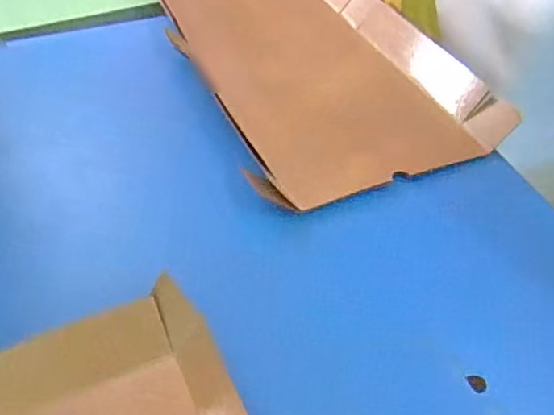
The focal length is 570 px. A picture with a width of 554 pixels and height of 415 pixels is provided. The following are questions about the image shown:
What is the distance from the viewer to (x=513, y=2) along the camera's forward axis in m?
0.99

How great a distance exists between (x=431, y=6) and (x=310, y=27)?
156 millimetres

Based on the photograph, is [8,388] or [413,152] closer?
[8,388]

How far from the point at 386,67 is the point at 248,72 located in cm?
17.2

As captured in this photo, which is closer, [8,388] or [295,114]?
[8,388]

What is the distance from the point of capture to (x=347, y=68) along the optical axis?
69.2 cm

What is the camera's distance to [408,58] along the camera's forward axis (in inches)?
27.87

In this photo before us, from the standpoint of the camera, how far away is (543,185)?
1.51 m

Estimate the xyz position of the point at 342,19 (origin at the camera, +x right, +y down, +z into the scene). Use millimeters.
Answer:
(90, -260, 776)

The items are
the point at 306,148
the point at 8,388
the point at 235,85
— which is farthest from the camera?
the point at 235,85

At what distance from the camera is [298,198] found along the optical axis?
542 mm

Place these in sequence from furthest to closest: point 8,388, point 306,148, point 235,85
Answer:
point 235,85 → point 306,148 → point 8,388

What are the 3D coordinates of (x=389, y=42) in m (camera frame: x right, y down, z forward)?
(0.144, -0.214, 0.729)

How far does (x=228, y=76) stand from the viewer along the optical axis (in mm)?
657

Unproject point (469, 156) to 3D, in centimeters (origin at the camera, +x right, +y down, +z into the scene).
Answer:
(19.9, -5.3, 59.4)

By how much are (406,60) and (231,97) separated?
233 millimetres

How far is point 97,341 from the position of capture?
0.42m

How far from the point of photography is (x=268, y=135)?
23.53 inches

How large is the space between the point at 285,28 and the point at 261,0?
8.2 centimetres

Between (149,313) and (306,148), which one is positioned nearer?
(149,313)

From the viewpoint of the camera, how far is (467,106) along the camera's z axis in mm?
634

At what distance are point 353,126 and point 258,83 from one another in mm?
126

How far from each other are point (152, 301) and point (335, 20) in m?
0.50
